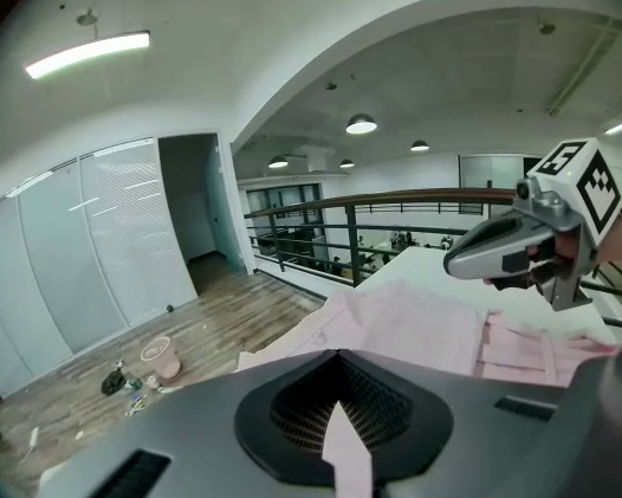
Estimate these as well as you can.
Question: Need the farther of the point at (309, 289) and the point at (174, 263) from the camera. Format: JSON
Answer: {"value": "point at (174, 263)"}

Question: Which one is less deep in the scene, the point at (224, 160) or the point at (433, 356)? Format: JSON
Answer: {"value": "point at (433, 356)"}

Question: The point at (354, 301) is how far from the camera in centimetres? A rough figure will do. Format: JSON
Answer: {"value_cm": 34}

